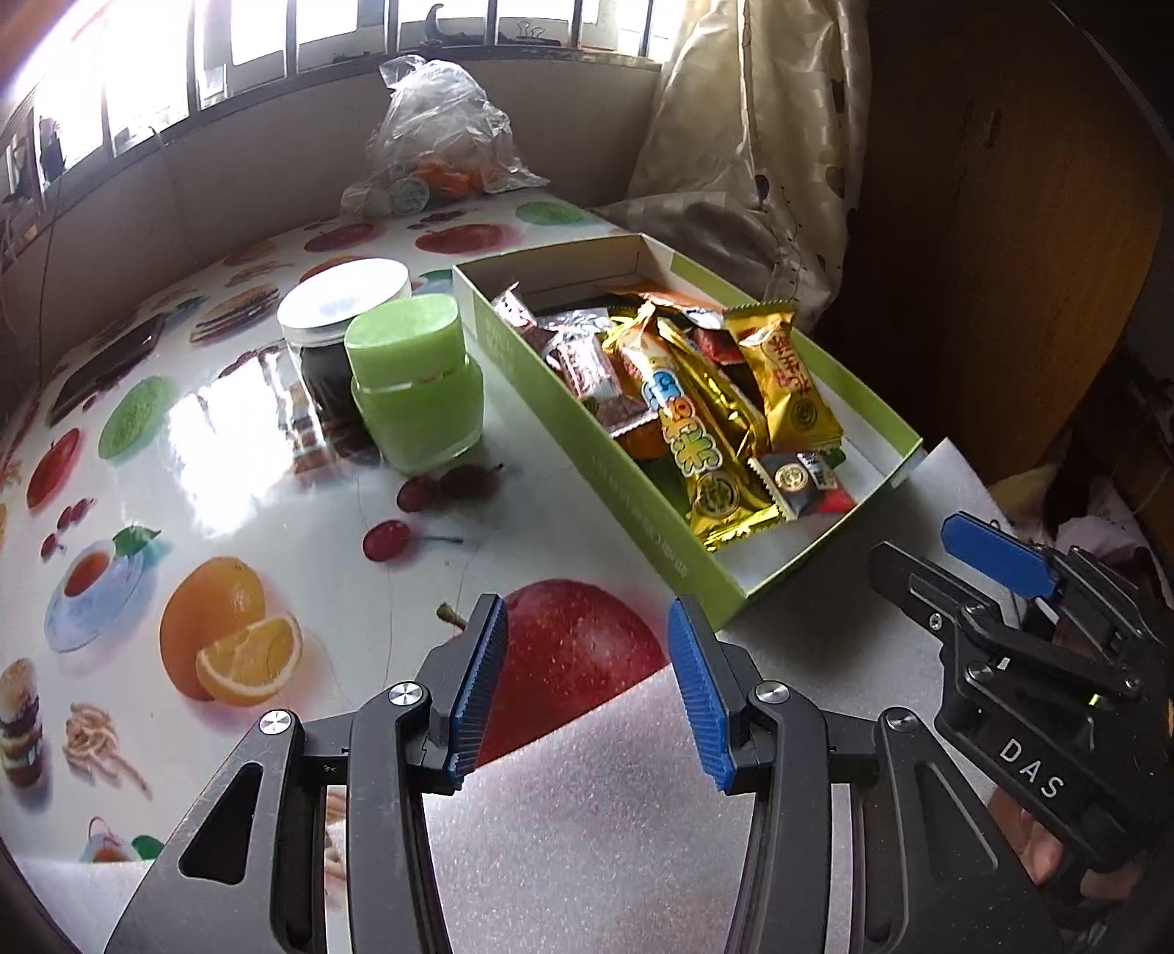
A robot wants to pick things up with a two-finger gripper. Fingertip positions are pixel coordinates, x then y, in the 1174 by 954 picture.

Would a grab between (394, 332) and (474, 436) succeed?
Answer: No

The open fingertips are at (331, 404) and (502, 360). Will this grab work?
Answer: Yes

